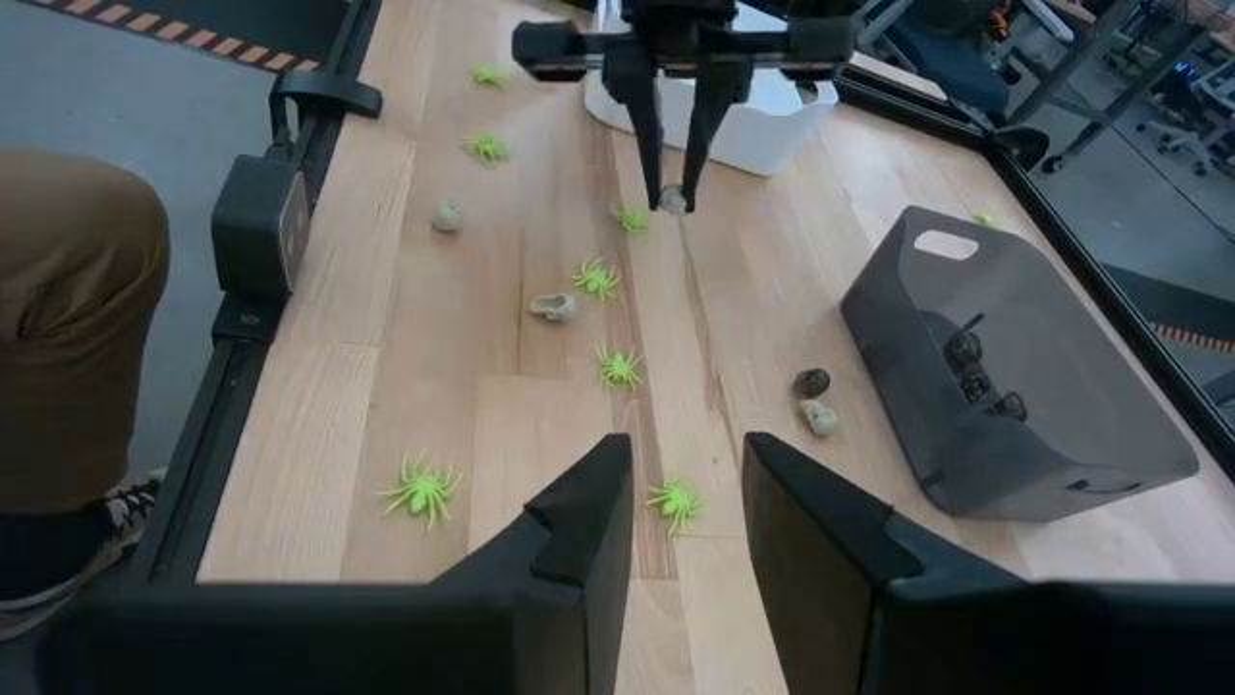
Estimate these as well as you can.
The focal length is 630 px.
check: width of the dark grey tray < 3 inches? No.
